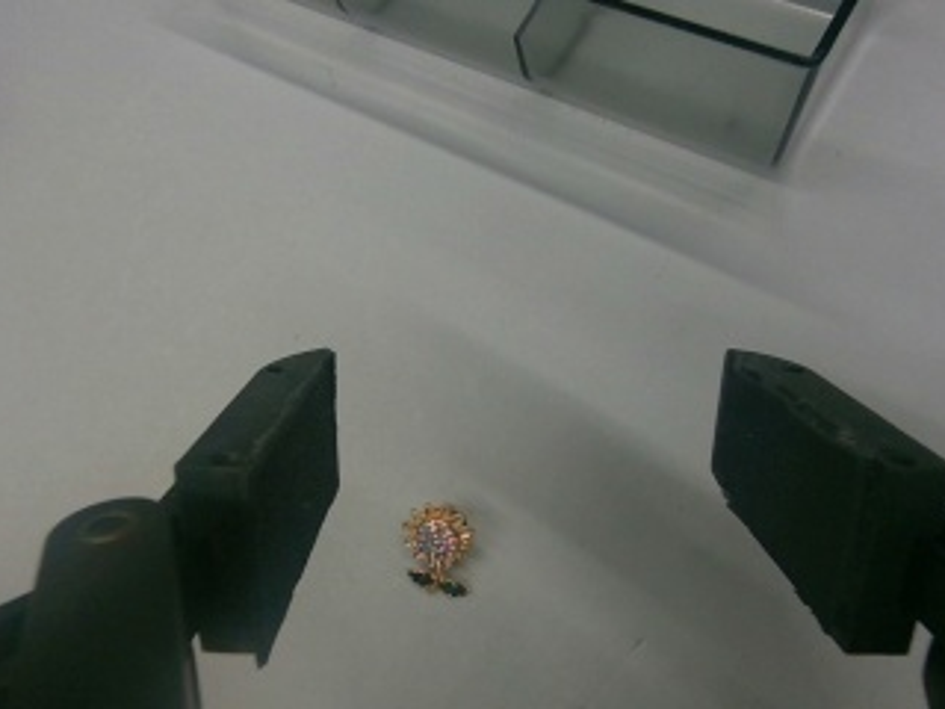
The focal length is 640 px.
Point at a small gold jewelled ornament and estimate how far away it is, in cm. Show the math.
Position in the image: (435, 527)
Opposite edges: (429, 589), (442, 504)
Span in pixels = sqrt((442 - 429)**2 + (589 - 504)**2) = 86 px
True span ~ 1.8 cm
Distance from the camera = focal length * true span / span in pixels = 640 * 1.8 / 86 = 13.4 cm
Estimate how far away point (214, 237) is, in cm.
18.1
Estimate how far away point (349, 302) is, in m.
0.164
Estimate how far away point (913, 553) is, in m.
0.067
